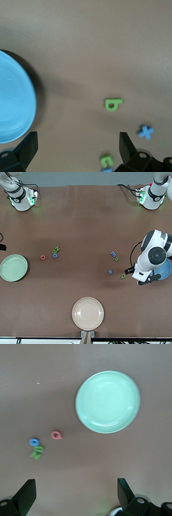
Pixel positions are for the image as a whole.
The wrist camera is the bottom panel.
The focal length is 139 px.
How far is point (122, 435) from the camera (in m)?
0.507
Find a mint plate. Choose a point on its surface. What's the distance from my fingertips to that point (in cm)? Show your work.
Where the fingertips would meet: pixel (76, 481), depth ≈ 16.4 cm
Mint plate: pixel (108, 401), depth ≈ 45.6 cm
Forward = object depth − fingertip depth = 45.6 − 16.4 = 29.2 cm
Right of the fingertips ≈ 8.5 cm
Down from the fingertips ≈ -15.4 cm
Distance = √(forward² + right² + down²) = √(29.2² + 8.5² + (-15.4)²) = 34.1 cm
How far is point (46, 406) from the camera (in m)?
0.467
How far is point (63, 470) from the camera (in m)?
0.569
